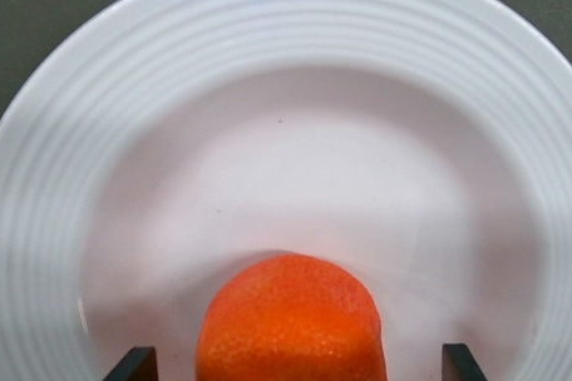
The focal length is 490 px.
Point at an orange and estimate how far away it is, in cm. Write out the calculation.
Pixel: (291, 375)
Opposite edges: (196, 363), (384, 363)
Span in the image = 384 - 196 = 188 px
Real span ≈ 5.6 cm
Depth = focal length · real span / span in the image = 490 · 5.6 / 188 = 14.6 cm
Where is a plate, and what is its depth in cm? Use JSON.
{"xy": [346, 107], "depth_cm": 16.1}
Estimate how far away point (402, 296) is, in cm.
18.7
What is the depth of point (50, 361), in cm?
15.9
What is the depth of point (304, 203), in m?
0.174
